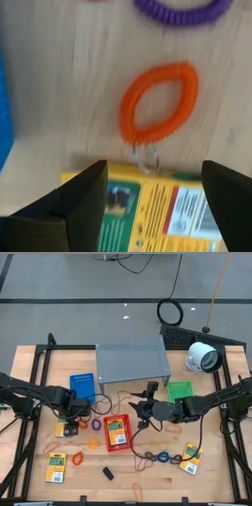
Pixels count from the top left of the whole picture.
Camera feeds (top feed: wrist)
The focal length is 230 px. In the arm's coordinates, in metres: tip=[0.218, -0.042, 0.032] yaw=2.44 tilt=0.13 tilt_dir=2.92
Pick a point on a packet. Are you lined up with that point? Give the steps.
Packet: pixel (154, 206)
Going straight down, the gripper lands at: (144, 141)
Offset right in the picture: about 0.007 m
Offset up in the picture: about -0.044 m
Picture right, in the arm's axes = (cos(yaw), sin(yaw)) = (cos(2.44), sin(2.44)) = (-0.764, 0.645)
Picture up, in the arm's axes = (-sin(yaw), cos(yaw)) = (-0.645, -0.764)
Move = offset right * picture right + offset up * picture up = 0.007 * (-0.764, 0.645) + (-0.044) * (-0.645, -0.764) = (0.023, 0.038) m
New position = tip + move = (0.218, -0.042) + (0.023, 0.038) = (0.241, -0.004) m
Distance to move = sqrt(0.023^2 + 0.038^2) = 0.044 m
Lined up (within 0.02 m)? 0.044 >= 0.02, so no
